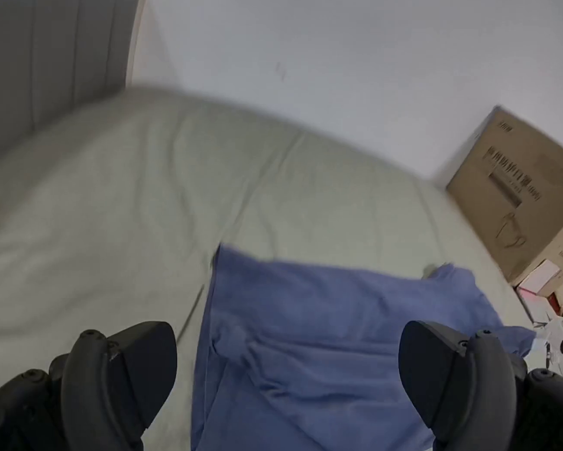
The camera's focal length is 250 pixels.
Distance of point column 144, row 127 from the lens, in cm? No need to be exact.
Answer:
53 cm
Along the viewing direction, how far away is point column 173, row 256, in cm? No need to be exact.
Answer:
31 cm
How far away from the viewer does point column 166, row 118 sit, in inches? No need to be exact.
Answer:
24 in
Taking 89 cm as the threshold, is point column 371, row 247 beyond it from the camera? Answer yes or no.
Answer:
No
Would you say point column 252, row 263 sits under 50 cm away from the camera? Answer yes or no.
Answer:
Yes
